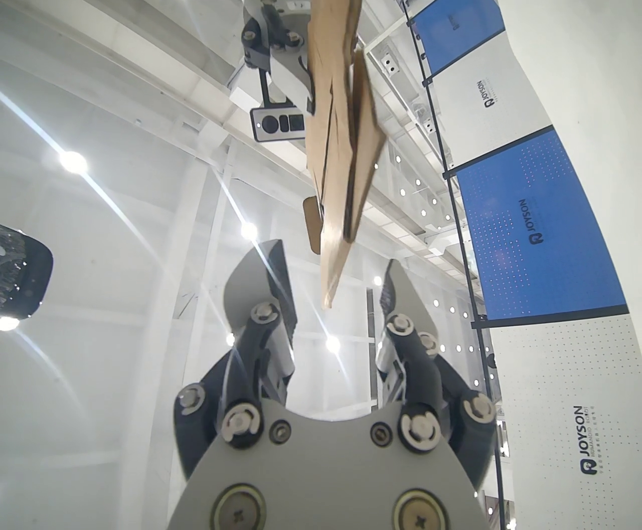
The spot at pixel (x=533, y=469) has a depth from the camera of 1.34 meters.
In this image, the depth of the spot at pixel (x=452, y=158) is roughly 2.52 meters.
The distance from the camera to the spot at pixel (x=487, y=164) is 2.15 meters.
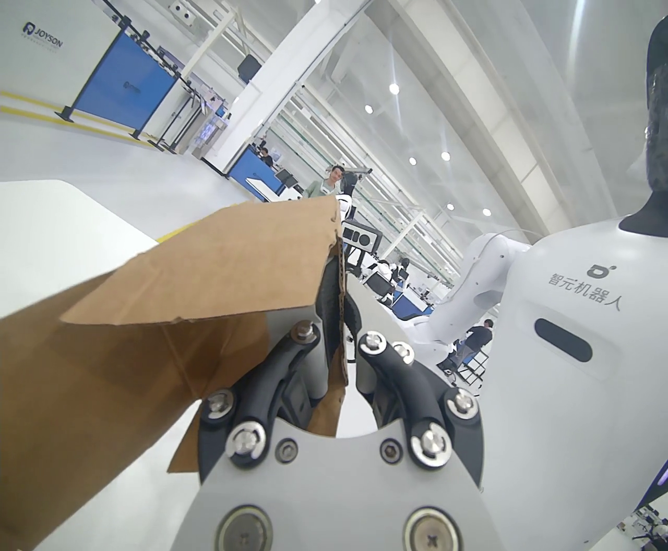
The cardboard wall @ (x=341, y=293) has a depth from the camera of 0.12 meters.
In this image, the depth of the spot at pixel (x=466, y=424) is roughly 0.06 meters.
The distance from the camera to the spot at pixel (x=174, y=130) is 4.27 meters.
